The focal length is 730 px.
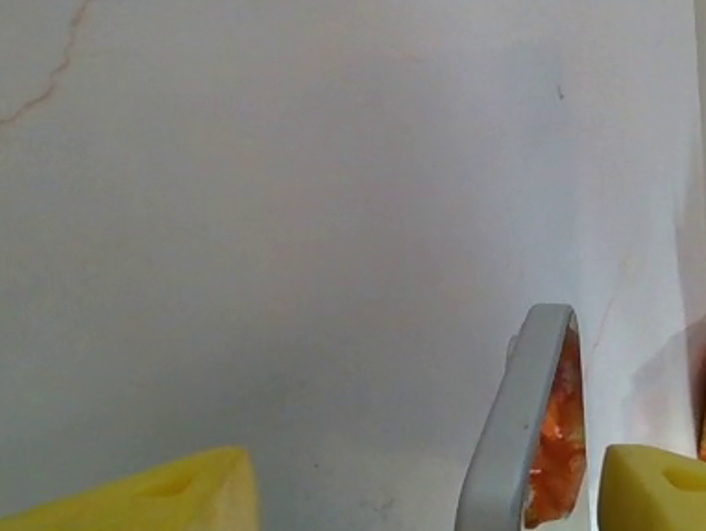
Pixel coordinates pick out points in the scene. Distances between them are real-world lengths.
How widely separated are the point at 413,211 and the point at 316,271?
1.73 inches

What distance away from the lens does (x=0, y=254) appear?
0.114 meters

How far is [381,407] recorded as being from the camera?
0.194 meters

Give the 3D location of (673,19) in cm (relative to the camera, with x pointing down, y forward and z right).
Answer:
(-15.7, 43.9, 20.5)

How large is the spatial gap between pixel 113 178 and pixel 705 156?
0.529 m

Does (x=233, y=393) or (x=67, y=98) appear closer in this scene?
(x=67, y=98)

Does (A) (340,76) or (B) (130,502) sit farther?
(A) (340,76)

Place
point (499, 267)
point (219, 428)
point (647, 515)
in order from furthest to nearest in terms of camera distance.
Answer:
point (499, 267), point (219, 428), point (647, 515)

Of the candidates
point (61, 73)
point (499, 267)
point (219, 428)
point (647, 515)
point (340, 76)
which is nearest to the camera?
point (647, 515)

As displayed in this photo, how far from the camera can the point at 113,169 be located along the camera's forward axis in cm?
12.9

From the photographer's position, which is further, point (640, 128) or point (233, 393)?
point (640, 128)

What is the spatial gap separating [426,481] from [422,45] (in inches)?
4.95

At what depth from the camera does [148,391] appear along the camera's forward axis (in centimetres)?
13.6

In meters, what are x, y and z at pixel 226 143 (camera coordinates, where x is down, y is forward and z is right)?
(-0.025, 0.148, -0.025)

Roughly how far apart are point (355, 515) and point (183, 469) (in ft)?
0.355

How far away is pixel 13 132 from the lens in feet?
0.376

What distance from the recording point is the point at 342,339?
180 mm

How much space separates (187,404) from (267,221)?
4.1 cm

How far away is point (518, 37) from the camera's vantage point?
257 mm

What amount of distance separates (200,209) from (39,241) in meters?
0.033

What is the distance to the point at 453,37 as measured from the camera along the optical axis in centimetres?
22.0

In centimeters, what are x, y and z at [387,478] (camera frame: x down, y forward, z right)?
(5.6, 19.6, 0.9)

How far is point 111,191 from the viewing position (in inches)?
5.06
